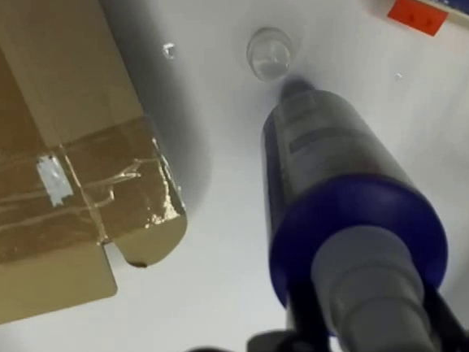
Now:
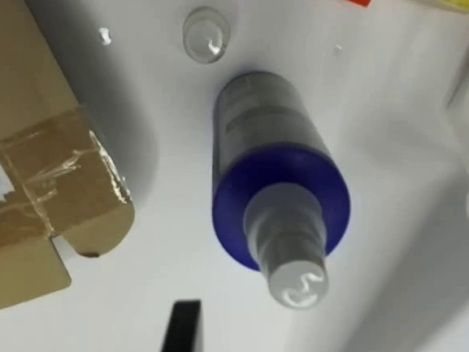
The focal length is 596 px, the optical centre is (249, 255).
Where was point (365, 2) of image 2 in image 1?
[432, 32]
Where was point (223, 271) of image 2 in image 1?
[267, 296]
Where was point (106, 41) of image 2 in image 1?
[170, 55]
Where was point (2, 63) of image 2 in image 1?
[74, 68]
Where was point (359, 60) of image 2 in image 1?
[421, 88]
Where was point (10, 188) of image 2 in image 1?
[69, 191]
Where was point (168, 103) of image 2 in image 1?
[227, 120]
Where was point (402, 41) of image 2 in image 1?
[466, 71]
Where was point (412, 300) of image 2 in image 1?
hidden
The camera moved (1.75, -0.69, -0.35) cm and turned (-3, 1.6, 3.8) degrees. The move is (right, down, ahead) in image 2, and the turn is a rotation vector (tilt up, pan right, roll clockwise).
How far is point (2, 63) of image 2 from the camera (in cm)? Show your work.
In image 1: (74, 68)
Lens distortion: small
With the camera's turn undone = (74, 68) rotated by (3, -1.6, -3.8) degrees = (39, 44)
Shift in x = 39 - 2 = 37 px
Pixels from centre = 39 - 249 = -210 px
Depth = (focal length * move right - pixels from centre * move ahead) / shift = (596 * 1.75 - (-210) * (-0.35)) / 37 = (1043 - 73.5) / 37 = 969.5 / 37 = 26.2 cm
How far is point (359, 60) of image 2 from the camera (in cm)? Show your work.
In image 1: (421, 88)
Lens distortion: small
With the camera's turn undone = (421, 88) rotated by (3, -1.6, -3.8) degrees = (393, 45)
Shift in x = 393 - 359 = 34 px
Pixels from centre = 393 - 249 = 144 px
Depth = (focal length * move right - pixels from centre * move ahead) / shift = (596 * 1.75 - 144 * (-0.35)) / 34 = (1043 - (-50.4)) / 34 = 1093.4 / 34 = 32.2 cm
